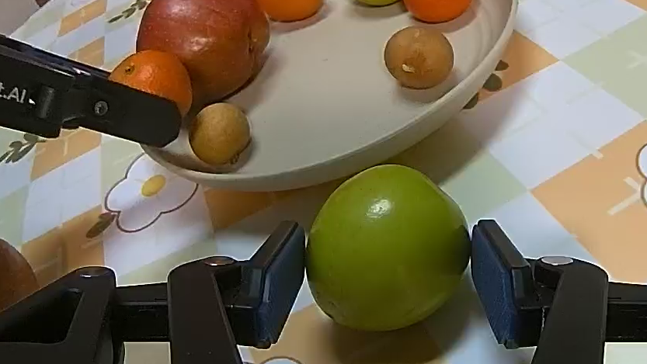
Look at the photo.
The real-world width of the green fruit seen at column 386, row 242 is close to 40mm.
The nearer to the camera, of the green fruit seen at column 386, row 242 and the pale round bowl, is the green fruit.
